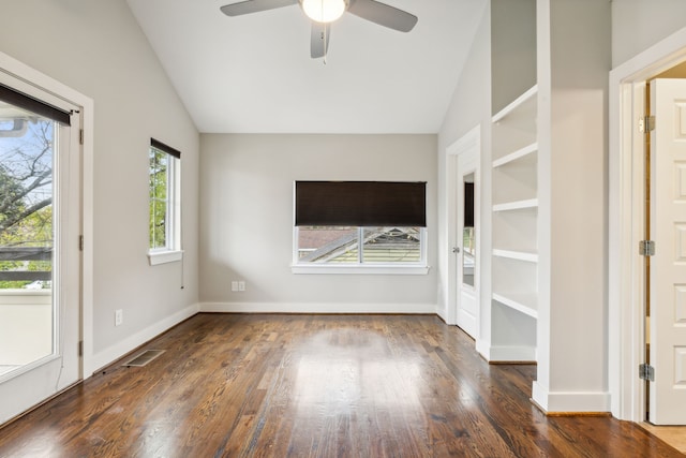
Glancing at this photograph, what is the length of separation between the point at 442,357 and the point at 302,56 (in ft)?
10.3

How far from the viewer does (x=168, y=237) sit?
177 inches

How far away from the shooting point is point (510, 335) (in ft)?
10.8

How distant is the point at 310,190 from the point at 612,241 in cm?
347

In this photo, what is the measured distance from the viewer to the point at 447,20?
3586 millimetres

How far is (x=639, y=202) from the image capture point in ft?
7.27

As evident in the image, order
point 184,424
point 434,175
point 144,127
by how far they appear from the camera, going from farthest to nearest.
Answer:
point 434,175 → point 144,127 → point 184,424

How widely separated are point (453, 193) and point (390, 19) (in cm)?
245

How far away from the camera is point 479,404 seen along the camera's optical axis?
247cm

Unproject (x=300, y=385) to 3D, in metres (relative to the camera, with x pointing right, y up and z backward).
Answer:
(-0.29, -1.09, -2.74)

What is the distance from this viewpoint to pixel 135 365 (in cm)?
312

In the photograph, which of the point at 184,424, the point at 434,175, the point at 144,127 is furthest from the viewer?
the point at 434,175

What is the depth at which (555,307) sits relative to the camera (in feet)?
7.71

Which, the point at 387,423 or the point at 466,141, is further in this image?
the point at 466,141

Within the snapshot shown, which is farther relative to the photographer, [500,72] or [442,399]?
[500,72]

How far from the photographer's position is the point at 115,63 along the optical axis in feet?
10.5

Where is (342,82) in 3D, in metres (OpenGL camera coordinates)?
(-0.01, 1.59, -4.25)

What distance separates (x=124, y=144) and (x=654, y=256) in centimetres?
388

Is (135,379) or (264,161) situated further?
(264,161)

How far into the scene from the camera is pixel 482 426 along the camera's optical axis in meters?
2.19

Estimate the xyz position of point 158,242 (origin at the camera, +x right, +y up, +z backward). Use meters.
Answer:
(-1.98, -0.15, -4.21)

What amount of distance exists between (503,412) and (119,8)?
4164 mm

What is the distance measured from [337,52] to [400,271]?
2.70 m
